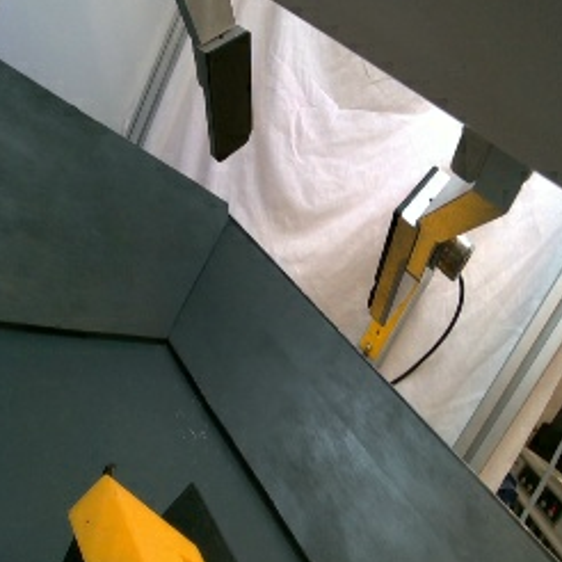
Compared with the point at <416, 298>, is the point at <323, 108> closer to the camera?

no

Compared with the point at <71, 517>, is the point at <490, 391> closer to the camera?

no

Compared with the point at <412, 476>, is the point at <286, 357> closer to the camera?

no

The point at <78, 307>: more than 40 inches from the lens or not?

no

